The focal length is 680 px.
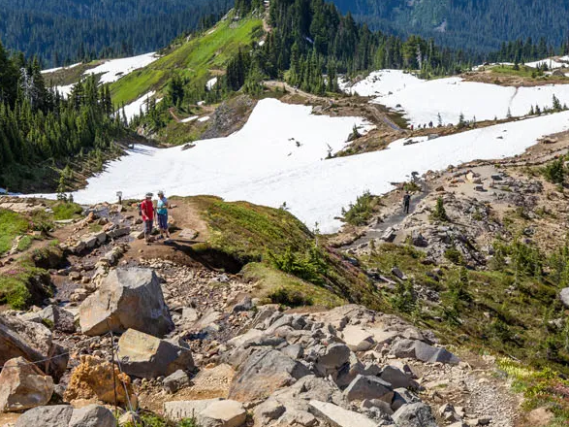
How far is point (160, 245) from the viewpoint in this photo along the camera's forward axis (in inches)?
1196

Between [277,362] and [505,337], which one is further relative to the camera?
[505,337]

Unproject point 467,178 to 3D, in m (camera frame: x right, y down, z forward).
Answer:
(18.35, -3.47, 66.17)

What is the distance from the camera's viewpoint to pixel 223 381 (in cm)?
1962

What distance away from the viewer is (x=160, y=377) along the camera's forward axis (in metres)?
19.8

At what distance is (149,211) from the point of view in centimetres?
3123

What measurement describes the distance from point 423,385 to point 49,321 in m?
11.9

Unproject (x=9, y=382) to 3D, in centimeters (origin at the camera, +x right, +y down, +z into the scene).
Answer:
(-590, 366, 1634)

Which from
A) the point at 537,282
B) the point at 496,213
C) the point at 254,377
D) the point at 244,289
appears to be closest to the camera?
the point at 254,377

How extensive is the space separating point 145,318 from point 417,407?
30.6 feet

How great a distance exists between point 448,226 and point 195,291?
98.9 ft

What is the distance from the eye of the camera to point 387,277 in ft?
135

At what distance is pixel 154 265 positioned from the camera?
28.8 metres

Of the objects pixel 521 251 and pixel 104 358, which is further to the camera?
pixel 521 251

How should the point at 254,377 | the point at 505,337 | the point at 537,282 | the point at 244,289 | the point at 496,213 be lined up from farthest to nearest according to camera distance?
the point at 496,213 → the point at 537,282 → the point at 505,337 → the point at 244,289 → the point at 254,377

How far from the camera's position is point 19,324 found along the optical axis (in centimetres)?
2229

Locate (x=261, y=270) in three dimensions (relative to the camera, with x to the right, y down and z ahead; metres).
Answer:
(-0.85, 2.33, 29.12)

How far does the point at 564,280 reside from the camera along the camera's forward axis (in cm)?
4713

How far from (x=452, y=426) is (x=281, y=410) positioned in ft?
14.2

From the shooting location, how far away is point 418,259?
46.3m

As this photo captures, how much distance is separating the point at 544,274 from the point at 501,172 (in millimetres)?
20135

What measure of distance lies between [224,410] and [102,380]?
2.88 metres

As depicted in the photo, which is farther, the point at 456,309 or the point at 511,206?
the point at 511,206
